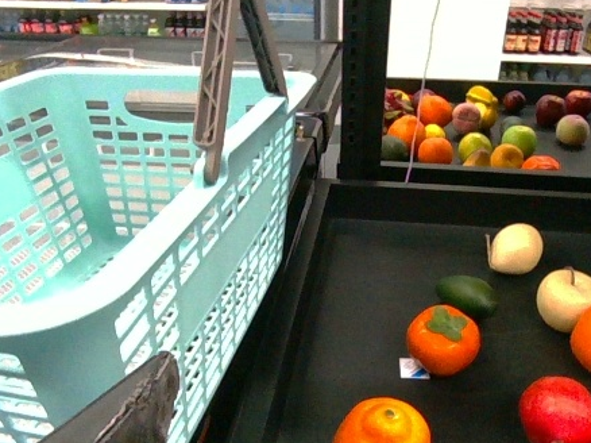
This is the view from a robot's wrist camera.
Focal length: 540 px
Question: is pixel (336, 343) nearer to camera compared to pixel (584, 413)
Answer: no

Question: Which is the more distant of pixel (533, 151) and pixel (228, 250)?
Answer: pixel (533, 151)

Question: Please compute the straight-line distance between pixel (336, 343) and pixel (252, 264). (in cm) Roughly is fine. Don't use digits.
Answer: thirty centimetres

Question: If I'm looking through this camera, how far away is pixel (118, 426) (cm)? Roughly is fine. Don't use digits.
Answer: eight centimetres

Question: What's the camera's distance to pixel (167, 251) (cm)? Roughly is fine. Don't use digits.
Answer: twenty-four centimetres

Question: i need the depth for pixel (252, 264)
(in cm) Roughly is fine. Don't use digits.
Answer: forty-two centimetres

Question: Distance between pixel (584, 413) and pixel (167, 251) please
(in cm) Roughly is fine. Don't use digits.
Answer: forty-six centimetres

